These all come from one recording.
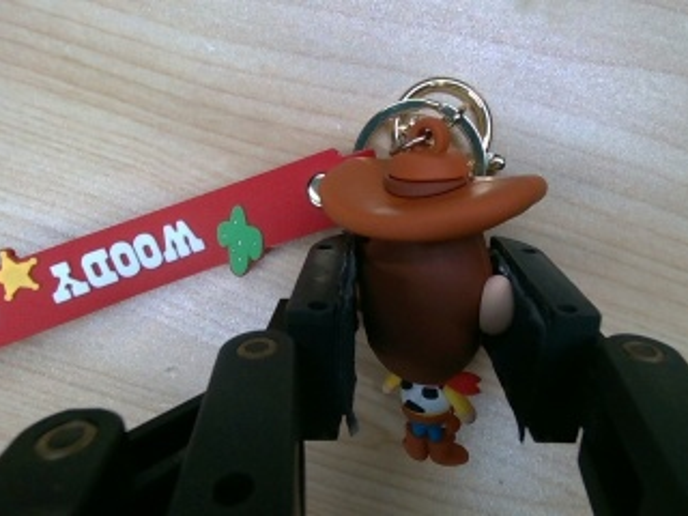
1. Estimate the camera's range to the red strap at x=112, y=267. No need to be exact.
Approximately 11 centimetres.
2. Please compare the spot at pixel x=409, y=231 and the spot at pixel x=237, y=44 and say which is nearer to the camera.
The spot at pixel x=409, y=231 is nearer.
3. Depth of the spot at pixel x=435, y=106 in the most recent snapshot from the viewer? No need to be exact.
It's 11 centimetres away.
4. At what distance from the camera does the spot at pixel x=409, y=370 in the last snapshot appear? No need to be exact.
Roughly 8 centimetres.
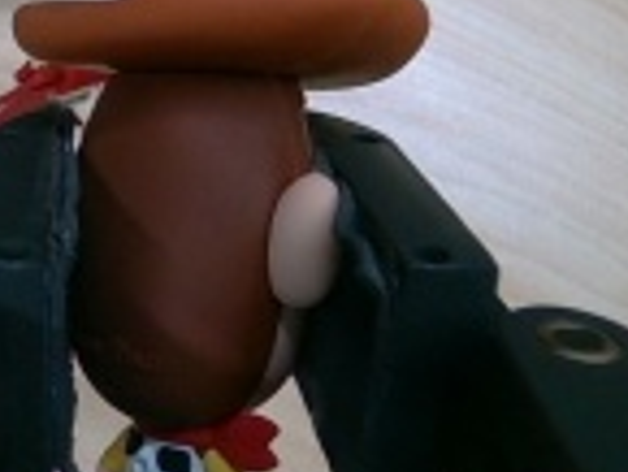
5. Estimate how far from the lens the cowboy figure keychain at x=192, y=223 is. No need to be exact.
Looks like 9 centimetres.
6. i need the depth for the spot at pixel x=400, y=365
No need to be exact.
The depth is 8 centimetres.
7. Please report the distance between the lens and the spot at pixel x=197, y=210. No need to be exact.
The camera is 9 centimetres from the spot at pixel x=197, y=210.
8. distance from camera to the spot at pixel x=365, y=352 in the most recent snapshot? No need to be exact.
Around 8 centimetres.
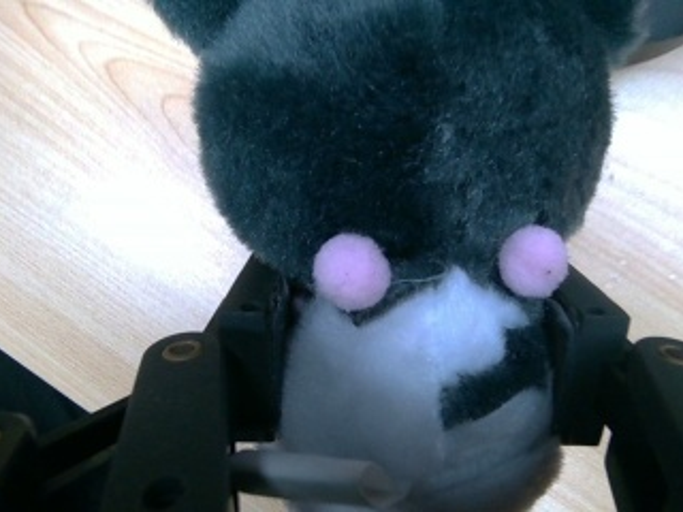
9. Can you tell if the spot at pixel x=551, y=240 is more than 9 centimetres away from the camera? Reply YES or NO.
NO
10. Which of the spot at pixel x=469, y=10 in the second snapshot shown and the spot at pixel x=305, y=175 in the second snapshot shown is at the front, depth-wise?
The spot at pixel x=305, y=175 in the second snapshot shown is closer to the camera.
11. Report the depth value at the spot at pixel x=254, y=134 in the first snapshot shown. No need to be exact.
The spot at pixel x=254, y=134 in the first snapshot shown sits about 11 centimetres away.
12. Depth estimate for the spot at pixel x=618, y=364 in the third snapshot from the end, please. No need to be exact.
6 centimetres.
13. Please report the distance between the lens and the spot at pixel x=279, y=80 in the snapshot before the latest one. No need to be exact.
Looks like 10 centimetres.
